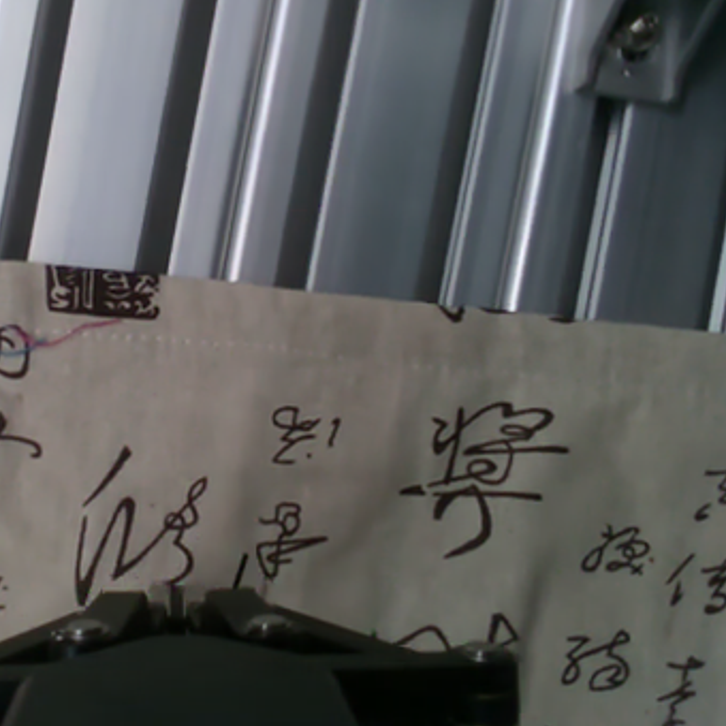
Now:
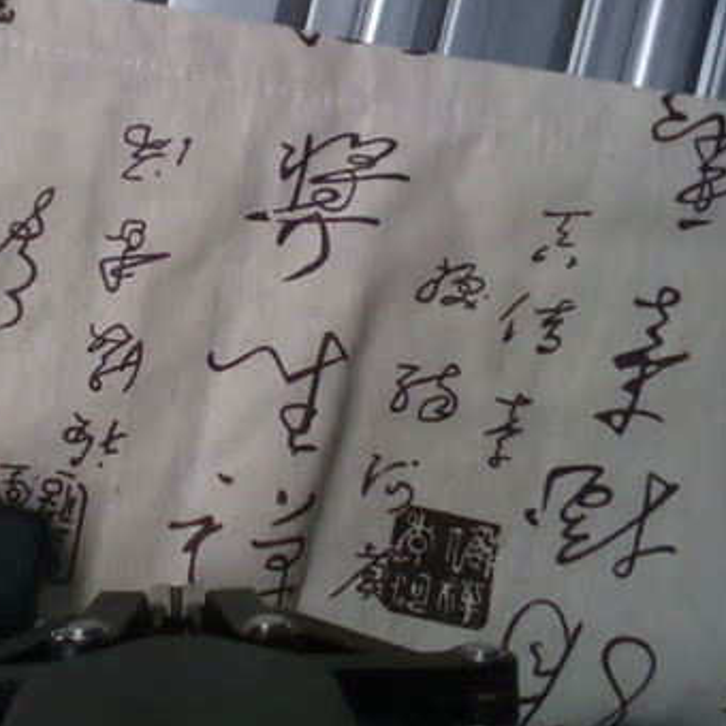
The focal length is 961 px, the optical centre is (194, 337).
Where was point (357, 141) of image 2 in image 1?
[510, 411]
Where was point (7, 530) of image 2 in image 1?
out of view
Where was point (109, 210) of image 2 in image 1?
[262, 495]
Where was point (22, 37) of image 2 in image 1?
[167, 332]
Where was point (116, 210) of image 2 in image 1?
[269, 494]
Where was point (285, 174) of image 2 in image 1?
[438, 447]
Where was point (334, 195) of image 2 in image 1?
[490, 466]
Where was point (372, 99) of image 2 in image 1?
[522, 368]
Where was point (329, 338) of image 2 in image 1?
[499, 619]
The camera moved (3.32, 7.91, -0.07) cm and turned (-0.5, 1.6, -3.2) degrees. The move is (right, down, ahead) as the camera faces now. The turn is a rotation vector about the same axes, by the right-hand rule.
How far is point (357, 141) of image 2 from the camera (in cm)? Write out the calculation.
Same point in image 1: (510, 411)
Lens distortion: small
With the camera's turn undone = (510, 411) rotated by (0.5, -1.6, 3.2) degrees = (476, 419)
Disparity in y = 419 − 141 = 278 px
Pixels from centre = 419 − 337 = 82 px
Depth = (focal length × move down − pixels from centre × move ahead) / disparity = (961 × 7.91 − 82 × (-0.07)) / 278 = (7601.51 − (-5.74)) / 278 = 7607.25 / 278 = 27.4 cm
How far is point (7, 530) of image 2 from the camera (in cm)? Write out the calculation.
Same point in image 1: out of view, so can't triangulate
Depth ≈ 25.4 cm
